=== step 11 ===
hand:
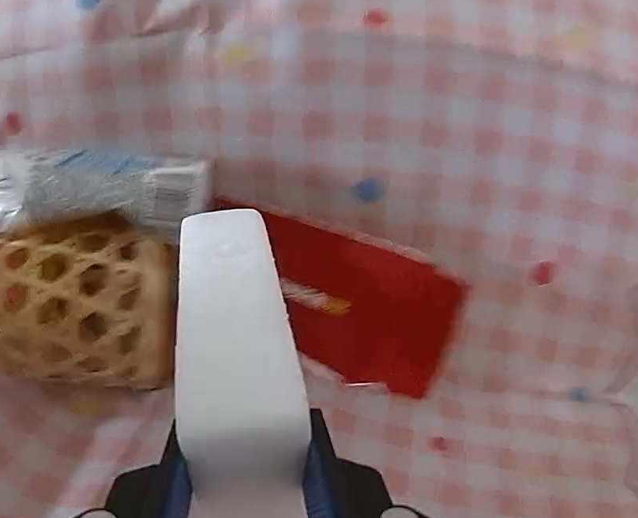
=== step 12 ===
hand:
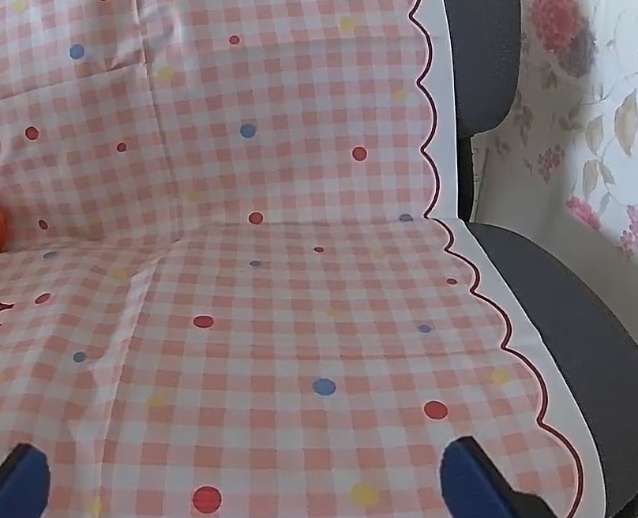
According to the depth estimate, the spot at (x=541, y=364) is 320 mm from the camera.
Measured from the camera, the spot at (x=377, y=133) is 493 mm away.
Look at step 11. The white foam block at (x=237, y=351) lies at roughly 110 mm from the camera.
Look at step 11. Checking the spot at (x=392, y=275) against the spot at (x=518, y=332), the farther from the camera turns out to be the spot at (x=518, y=332).
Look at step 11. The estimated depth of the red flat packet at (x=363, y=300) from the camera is 244 mm.
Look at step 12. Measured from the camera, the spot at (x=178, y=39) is 416 mm away.
